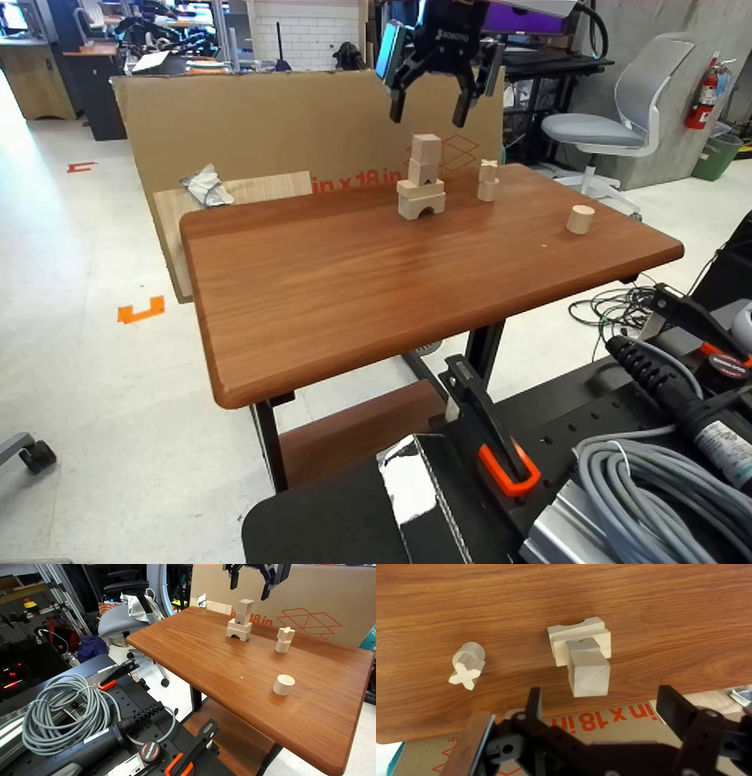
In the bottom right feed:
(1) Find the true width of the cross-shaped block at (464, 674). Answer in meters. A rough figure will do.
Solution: The cross-shaped block at (464, 674) has a width of 0.02 meters.
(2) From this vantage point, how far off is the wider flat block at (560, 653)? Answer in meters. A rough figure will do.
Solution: Measured from the camera, the wider flat block at (560, 653) is 0.22 meters away.
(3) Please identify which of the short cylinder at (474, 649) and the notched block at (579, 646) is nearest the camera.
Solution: Checking the short cylinder at (474, 649) against the notched block at (579, 646), the one with less depth is the notched block.
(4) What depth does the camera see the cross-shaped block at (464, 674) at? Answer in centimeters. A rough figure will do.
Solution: The distance from the camera to the cross-shaped block at (464, 674) is 21 centimeters.
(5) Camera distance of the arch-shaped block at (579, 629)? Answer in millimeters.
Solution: From where the picture was taken, the arch-shaped block at (579, 629) is about 227 millimeters away.
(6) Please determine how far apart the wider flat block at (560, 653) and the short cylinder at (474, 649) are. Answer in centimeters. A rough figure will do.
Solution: The distance from the wider flat block at (560, 653) to the short cylinder at (474, 649) is 10 centimeters.
